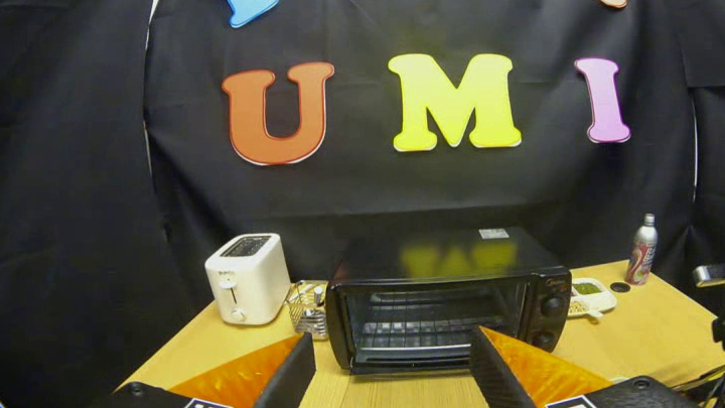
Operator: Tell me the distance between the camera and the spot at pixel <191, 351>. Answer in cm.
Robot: 47.2 cm
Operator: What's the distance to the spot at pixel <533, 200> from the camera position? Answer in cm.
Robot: 73.1 cm
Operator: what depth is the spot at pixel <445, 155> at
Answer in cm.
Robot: 74.3 cm
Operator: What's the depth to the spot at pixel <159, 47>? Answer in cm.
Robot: 67.8 cm
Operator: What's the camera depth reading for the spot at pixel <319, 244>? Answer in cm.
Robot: 78.7 cm
